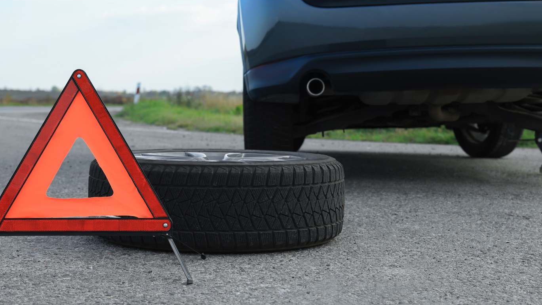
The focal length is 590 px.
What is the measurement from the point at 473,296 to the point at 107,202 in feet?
3.68

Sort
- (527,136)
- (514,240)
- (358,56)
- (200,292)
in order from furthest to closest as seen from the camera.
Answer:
(527,136), (358,56), (514,240), (200,292)

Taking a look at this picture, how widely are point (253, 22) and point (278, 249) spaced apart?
1.37 m

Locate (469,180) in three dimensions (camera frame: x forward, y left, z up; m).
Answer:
(4.10, -1.36, -0.19)

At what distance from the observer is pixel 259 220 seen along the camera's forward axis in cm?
198

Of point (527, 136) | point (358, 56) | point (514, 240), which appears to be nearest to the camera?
point (514, 240)

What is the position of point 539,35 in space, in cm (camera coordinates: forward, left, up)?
(268, -120, 52)

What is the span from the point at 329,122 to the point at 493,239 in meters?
1.41

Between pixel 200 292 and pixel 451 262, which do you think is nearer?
pixel 200 292

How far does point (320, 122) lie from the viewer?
11.6ft

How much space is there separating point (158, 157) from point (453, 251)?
1249 millimetres

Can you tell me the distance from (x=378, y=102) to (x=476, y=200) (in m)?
0.75

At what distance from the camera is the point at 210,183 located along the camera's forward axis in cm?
196

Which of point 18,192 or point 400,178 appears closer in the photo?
point 18,192

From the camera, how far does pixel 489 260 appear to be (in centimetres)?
203

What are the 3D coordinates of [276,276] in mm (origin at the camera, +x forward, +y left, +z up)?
(1790, -15, -375)

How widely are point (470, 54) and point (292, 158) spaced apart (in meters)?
0.95

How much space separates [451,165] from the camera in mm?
5081

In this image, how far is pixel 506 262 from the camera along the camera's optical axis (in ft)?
6.59

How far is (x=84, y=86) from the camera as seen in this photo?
1.86 metres

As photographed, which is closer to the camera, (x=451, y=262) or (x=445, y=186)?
(x=451, y=262)

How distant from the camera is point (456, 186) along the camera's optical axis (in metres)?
3.77

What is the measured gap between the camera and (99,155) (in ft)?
6.13
